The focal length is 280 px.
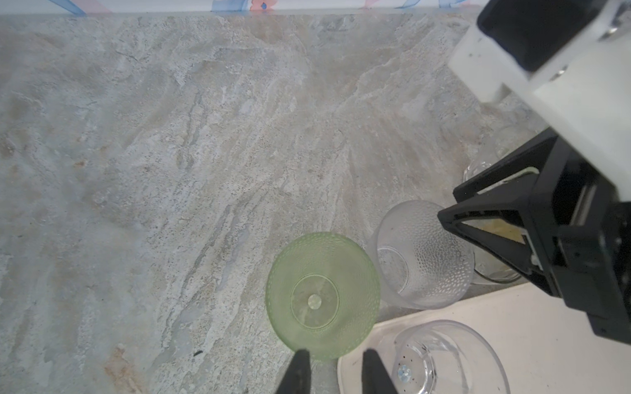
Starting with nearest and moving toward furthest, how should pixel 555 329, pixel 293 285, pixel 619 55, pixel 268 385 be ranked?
pixel 619 55 < pixel 293 285 < pixel 268 385 < pixel 555 329

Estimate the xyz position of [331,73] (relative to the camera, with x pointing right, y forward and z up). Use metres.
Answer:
(0.024, 0.387, 0.157)

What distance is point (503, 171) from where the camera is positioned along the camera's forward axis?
0.166 m

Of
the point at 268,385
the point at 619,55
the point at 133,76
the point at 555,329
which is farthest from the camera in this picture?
the point at 133,76

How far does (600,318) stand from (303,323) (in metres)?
0.152

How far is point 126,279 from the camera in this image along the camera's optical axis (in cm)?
27.8

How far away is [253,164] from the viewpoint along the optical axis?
1.081 ft

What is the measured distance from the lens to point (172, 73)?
1.203 ft

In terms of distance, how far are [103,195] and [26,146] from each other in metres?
0.097

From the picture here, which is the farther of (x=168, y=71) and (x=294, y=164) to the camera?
(x=168, y=71)

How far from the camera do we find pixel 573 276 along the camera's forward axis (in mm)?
109

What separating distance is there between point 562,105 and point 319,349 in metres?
0.172

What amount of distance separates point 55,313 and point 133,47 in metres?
0.293

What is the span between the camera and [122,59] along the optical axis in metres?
0.368

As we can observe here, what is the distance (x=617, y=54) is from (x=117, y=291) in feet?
1.200

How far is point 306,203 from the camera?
0.317m

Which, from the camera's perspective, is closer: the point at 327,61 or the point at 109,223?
the point at 109,223

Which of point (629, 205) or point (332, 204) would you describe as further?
point (332, 204)

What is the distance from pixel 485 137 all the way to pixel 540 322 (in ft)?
0.730

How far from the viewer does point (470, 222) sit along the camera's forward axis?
18.7 centimetres

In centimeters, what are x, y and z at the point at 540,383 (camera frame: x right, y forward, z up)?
(22.8, 26.0, -17.6)

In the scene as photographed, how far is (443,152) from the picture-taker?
0.354 metres

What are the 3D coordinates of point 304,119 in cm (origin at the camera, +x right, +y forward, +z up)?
(-1.3, 35.6, 9.0)
